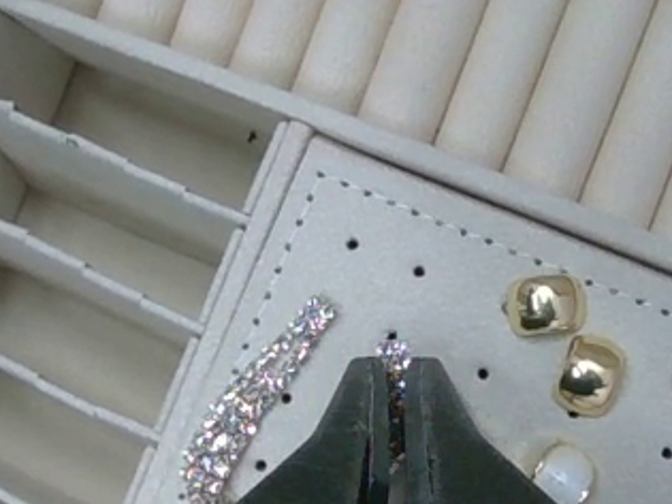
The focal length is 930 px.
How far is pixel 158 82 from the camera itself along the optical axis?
174 millimetres

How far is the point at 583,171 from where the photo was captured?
159mm

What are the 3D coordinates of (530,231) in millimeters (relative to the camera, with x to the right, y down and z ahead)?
(33, -3, 153)

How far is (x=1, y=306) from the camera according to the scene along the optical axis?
0.204m

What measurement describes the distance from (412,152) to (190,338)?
5.0 cm

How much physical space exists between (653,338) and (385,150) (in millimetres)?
54

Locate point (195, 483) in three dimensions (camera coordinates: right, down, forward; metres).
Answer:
(-0.023, 0.038, 0.155)

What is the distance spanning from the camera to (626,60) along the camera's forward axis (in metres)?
0.159

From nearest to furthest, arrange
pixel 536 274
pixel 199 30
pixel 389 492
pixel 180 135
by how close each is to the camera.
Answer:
pixel 389 492 < pixel 536 274 < pixel 199 30 < pixel 180 135

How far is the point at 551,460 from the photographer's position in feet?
0.474

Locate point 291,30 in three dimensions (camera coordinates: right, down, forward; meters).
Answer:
(-0.008, -0.040, 0.171)

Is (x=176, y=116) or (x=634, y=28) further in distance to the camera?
(x=176, y=116)

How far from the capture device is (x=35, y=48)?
18.6cm

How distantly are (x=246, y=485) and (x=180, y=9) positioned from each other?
8.7 cm

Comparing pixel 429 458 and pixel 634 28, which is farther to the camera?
pixel 634 28

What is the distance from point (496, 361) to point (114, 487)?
0.092 m

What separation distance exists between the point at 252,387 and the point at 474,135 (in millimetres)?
58

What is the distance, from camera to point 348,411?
11.5 centimetres

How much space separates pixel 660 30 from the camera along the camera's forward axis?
0.519ft

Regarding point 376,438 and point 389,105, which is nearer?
point 376,438

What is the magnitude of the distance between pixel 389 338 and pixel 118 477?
76 mm

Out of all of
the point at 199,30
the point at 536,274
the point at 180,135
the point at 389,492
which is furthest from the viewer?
the point at 180,135

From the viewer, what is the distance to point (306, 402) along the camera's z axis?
0.508 feet
